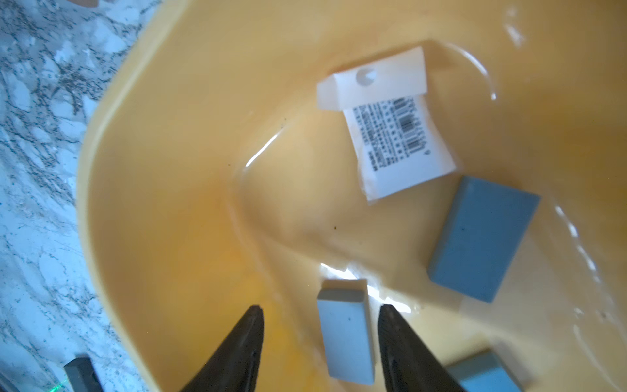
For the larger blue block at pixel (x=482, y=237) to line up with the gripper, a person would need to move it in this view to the left.
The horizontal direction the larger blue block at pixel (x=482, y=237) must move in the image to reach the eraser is left.
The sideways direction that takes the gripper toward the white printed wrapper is right.
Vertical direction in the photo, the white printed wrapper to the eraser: down.
